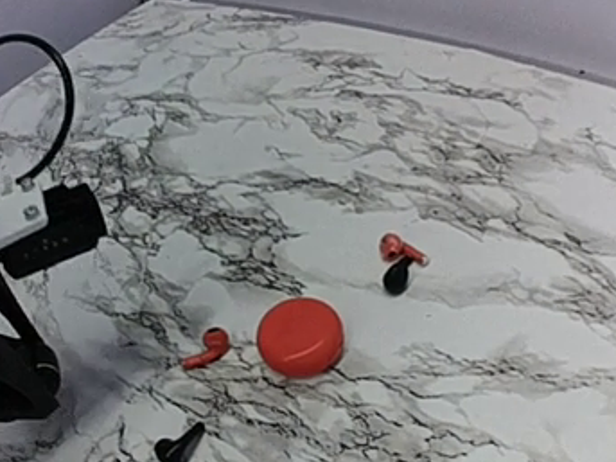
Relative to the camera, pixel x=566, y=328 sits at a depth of 33.1 centimetres.
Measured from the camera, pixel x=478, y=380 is 31.9 centimetres away.
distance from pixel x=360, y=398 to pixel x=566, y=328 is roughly 12.5 centimetres
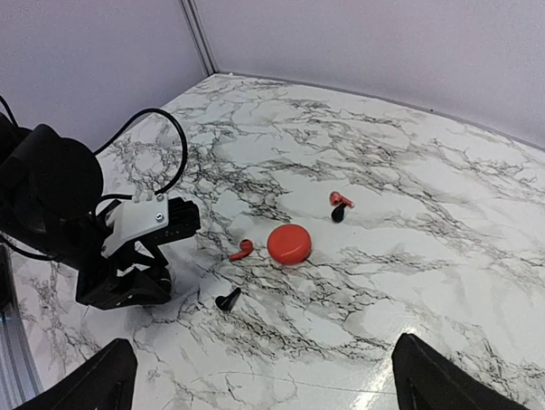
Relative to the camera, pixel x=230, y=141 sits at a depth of 54.5 centimetres.
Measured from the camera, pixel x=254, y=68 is 76.6 centimetres away.
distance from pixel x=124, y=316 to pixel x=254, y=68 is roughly 67.0 centimetres
